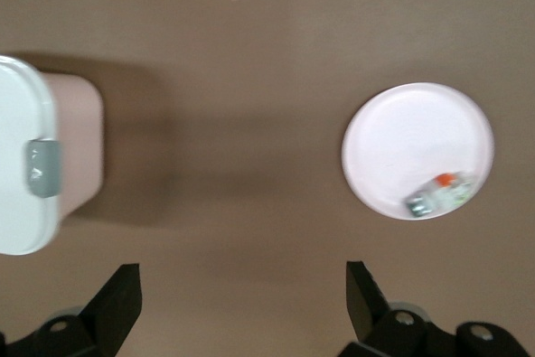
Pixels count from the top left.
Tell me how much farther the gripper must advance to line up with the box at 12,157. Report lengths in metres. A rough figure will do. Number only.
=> 0.23
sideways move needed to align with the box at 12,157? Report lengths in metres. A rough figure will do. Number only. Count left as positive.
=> 0.28
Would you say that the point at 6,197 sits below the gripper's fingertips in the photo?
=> no
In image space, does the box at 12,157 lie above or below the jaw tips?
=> above
